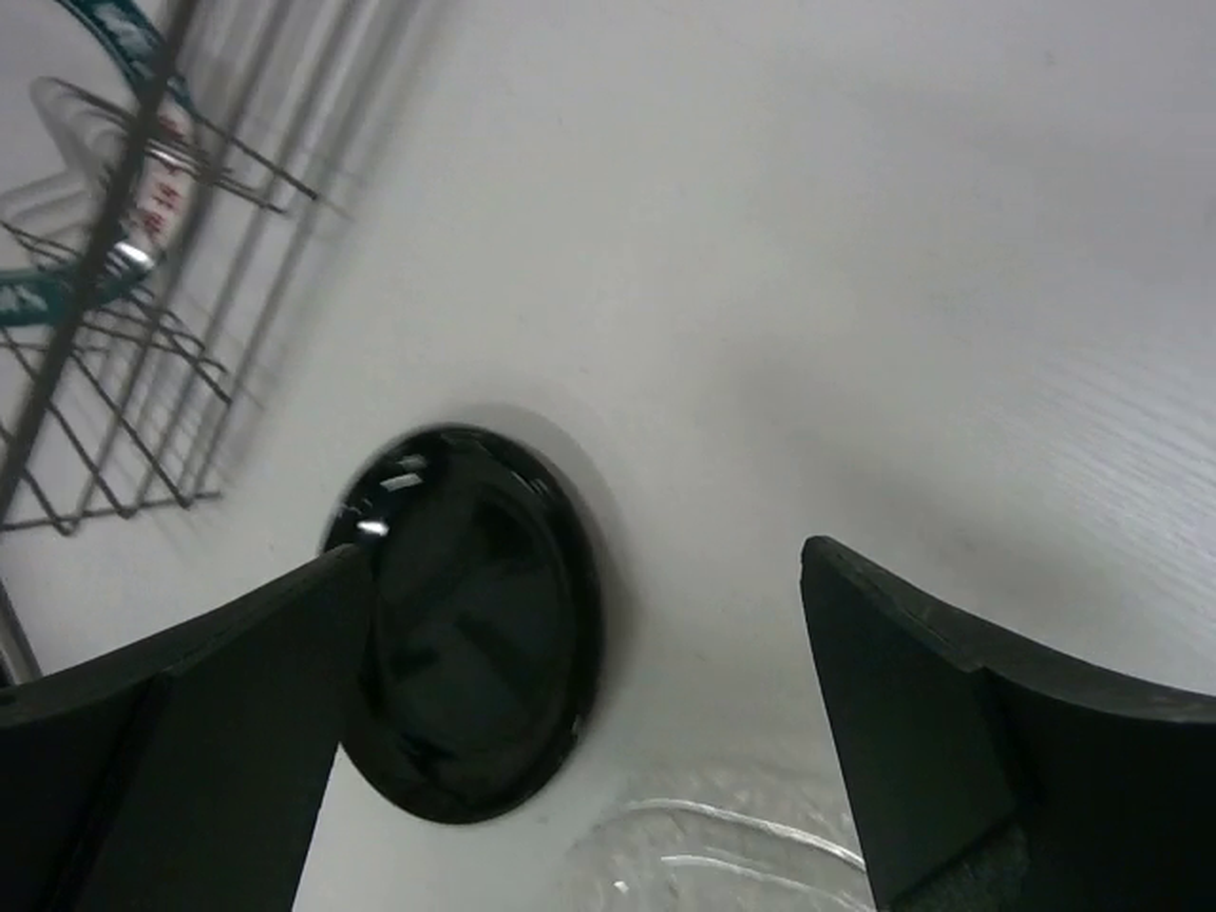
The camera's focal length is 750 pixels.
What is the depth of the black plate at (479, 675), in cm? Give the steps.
Physical size ≈ 14.5 cm
Edges: (448, 426), (486, 818)
Apparent size = sqrt((486 - 448)^2 + (818 - 426)^2) = 394 px
Depth = focal length * physical size / apparent size = 750 * 14.5 / 394 = 27.6 cm
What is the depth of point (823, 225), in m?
0.237
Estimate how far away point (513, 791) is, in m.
0.260
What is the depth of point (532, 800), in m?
0.276
